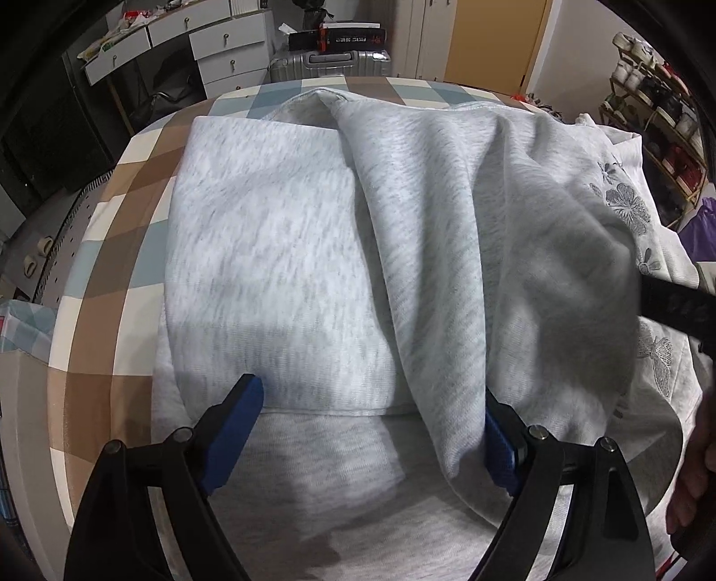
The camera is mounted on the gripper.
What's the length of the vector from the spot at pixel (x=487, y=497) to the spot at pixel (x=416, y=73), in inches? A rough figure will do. 51 inches
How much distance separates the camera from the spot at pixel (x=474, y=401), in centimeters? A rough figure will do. 8 centimeters
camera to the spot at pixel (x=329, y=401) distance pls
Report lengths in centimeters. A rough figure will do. 11 centimeters
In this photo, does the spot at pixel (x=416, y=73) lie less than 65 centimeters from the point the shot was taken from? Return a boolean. false
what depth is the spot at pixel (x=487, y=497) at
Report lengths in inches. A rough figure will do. 3 inches
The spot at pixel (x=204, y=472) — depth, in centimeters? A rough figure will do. 6 centimeters
